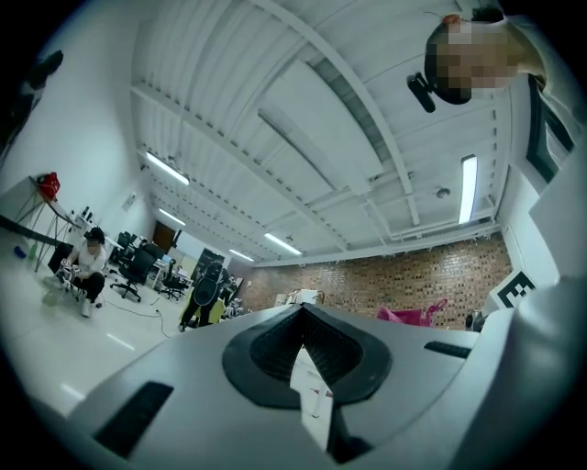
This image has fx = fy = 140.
**Question:** From where the camera stands, is the spot at (293, 176) or the spot at (359, 262) closer?
**Answer:** The spot at (293, 176).

**Question:** From where the camera stands, is the spot at (415, 301) or the spot at (392, 279) closer?
**Answer:** The spot at (415, 301).

**Question:** From where the camera stands, is the spot at (173, 277) or the spot at (324, 209) closer?
**Answer:** The spot at (324, 209).

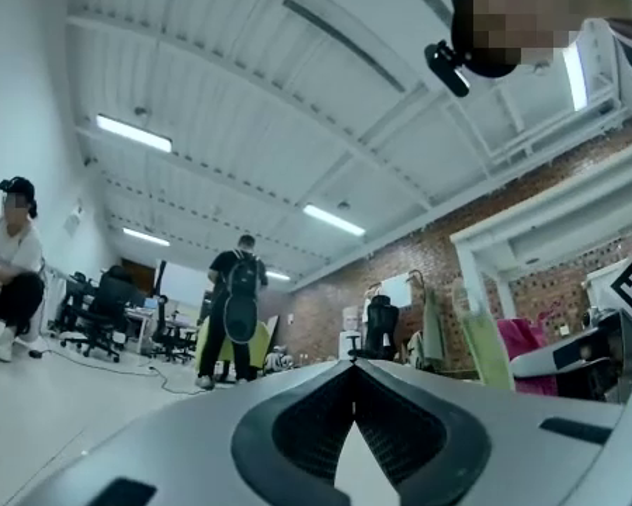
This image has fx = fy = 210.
**Question:** From where the camera stands, is the spot at (187, 340) or the spot at (298, 144) closer?
**Answer:** The spot at (298, 144).

**Question:** From where the camera stands, is the spot at (318, 229) or the spot at (235, 183) closer?
**Answer:** The spot at (235, 183).

**Question:** From where the camera stands, is the spot at (240, 155) or the spot at (485, 110) closer?
**Answer:** The spot at (485, 110).

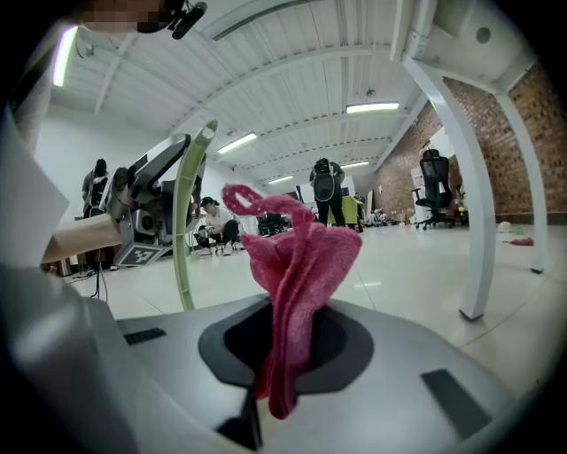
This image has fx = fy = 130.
**Question:** From where the camera stands, is the spot at (287, 109) or the spot at (226, 214) closer?
**Answer:** The spot at (226, 214).

**Question:** From where the camera stands, is the spot at (364, 160) or the spot at (259, 125) closer?
**Answer:** The spot at (259, 125).

**Question:** From where the camera stands, is the spot at (364, 280) or the spot at (183, 258) closer?
**Answer:** The spot at (183, 258).

